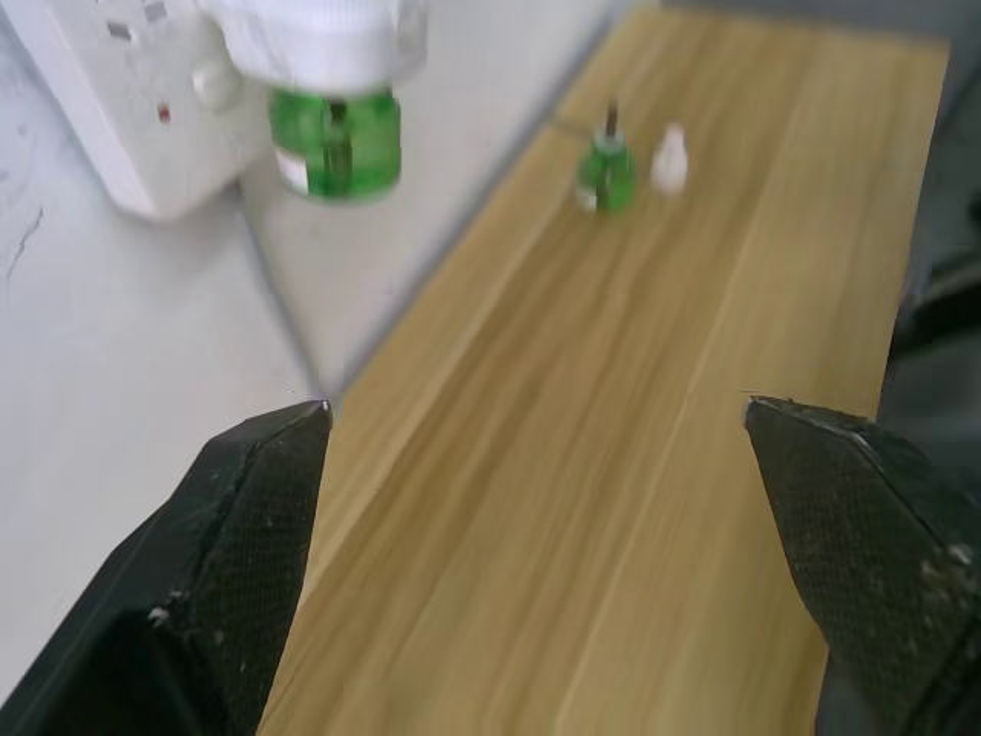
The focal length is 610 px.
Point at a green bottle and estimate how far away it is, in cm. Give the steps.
Position in the image: (339, 146)
Edges: (276, 144), (399, 144)
Size in the image = 399 − 276 = 123 px
Real size ≈ 3.7 cm
Distance = focal length × real size / size in the image = 610 × 3.7 / 123 = 18.3 cm
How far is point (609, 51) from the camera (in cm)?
57.3
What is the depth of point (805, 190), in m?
0.447
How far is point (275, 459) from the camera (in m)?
0.079
